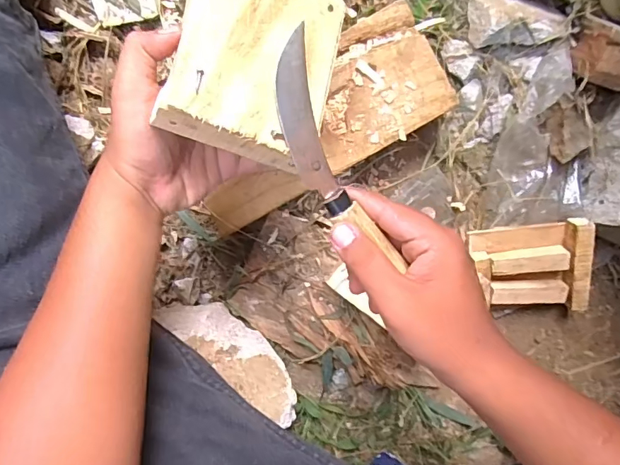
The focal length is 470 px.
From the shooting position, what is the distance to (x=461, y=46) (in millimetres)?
516

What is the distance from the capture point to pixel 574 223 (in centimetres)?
50.3

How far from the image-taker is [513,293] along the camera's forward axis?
0.53 metres

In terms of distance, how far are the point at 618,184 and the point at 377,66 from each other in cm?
27.2

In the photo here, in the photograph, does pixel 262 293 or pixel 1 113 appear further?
pixel 262 293

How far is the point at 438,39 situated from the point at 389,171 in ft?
0.49

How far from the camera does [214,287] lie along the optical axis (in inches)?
20.83

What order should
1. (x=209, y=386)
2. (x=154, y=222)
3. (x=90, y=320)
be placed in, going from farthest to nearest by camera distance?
(x=209, y=386)
(x=154, y=222)
(x=90, y=320)

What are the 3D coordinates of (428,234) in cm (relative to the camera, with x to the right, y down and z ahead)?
(7.4, 0.1, 29.7)

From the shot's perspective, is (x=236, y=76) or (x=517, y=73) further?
(x=517, y=73)

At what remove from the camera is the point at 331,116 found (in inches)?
18.01

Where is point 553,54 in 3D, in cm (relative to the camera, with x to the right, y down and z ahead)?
(25.6, -18.8, 50.7)

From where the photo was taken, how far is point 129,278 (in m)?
0.29

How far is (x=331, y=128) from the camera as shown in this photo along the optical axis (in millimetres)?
457

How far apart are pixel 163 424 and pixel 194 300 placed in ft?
0.69

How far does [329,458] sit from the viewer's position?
0.36 metres

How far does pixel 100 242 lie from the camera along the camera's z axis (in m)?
0.29

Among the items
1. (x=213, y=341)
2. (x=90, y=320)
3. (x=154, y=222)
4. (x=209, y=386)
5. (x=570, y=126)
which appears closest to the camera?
(x=90, y=320)

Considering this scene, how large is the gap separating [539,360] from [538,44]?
0.36m

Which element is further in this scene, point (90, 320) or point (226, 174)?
point (226, 174)

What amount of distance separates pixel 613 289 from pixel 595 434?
0.36 metres

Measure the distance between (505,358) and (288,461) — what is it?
0.17 m

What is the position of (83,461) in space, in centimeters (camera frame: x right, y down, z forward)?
(-11.7, 11.9, 23.4)
